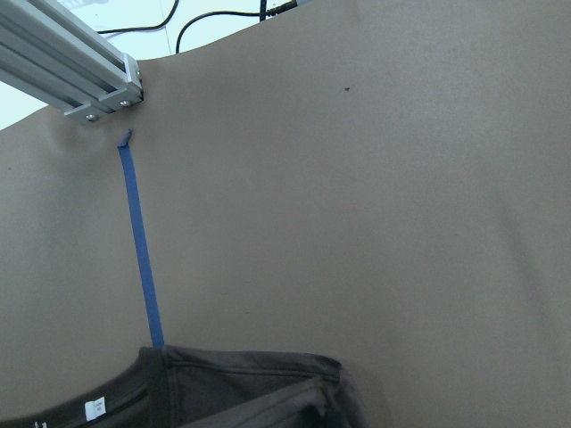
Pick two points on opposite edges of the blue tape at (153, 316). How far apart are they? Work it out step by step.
Actual size ≈ 17.4 cm
Opposite edges: (124, 135), (156, 347)
Size in the image = √((156 − 124)² + (347 − 135)²) = 214 px
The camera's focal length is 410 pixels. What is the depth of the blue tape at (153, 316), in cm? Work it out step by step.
Distance from the camera = focal length × actual size ÷ size in the image = 410 × 17.4 ÷ 214 = 33.3 cm
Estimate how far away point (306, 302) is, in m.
0.286
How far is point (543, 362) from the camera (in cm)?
24.4
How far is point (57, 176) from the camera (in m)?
0.360
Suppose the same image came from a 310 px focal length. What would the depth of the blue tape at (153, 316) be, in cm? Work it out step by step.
Distance from the camera = focal length × actual size ÷ size in the image = 310 × 17.4 ÷ 214 = 25.2 cm
